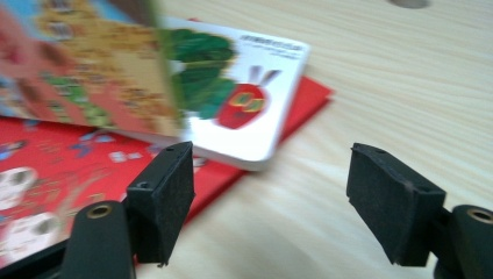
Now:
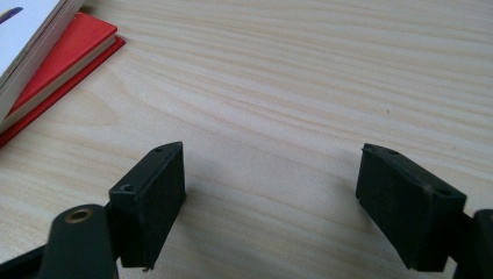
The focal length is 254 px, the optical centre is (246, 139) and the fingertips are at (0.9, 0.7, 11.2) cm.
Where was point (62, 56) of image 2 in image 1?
[299, 106]
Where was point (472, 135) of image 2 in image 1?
out of view
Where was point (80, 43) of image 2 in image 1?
[309, 99]
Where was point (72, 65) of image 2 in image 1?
[304, 114]
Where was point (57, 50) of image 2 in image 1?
[297, 102]
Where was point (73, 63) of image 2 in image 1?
[305, 112]
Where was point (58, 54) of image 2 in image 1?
[297, 105]
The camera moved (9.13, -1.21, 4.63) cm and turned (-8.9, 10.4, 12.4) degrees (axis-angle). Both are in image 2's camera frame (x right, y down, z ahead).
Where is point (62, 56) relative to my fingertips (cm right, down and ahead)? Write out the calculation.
Match in image 1: (299, 106)
Lens distortion: small
Without the rotation = (299, 106) rotated by (8.9, -10.4, -12.4) degrees = (241, 60)
Shift in x = 241 - 62 = 179 px
Pixels from centre = 241 - 246 = -5 px
Depth = (focal length * move right - pixels from centre * move ahead) / shift = (254 * 9.13 - (-5) * 4.63) / 179 = (2319.02 - (-23.15)) / 179 = 2342.17 / 179 = 13.1 cm
Right of the camera = (x - centre x) * depth / focal length = (62 - 246) * 13.1 / 254 = -9.5 cm
Down from the camera = (y - centre y) * depth / focal length = (56 - 139) * 13.1 / 254 = -4.3 cm
Offset = (right, down, depth) - fingertips = (-9.5, -4.3, 13.1) - (0.9, 0.7, 11.2) = (-10.4, -5.0, 1.9) cm
Would the fingertips close on that exact spot? no
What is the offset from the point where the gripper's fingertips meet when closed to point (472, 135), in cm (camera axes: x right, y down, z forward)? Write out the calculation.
Match in image 1: out of view, so can't triangulate
Depth by eye ≈ 11.8 cm
Right of the camera ≈ 10.7 cm
Down from the camera ≈ -0.2 cm
Offset = (right, down, depth) - fingertips = (10.7, -0.2, 11.8) - (0.9, 0.7, 11.2) = (9.8, -0.9, 0.6) cm
Would the fingertips close on that exact spot? no
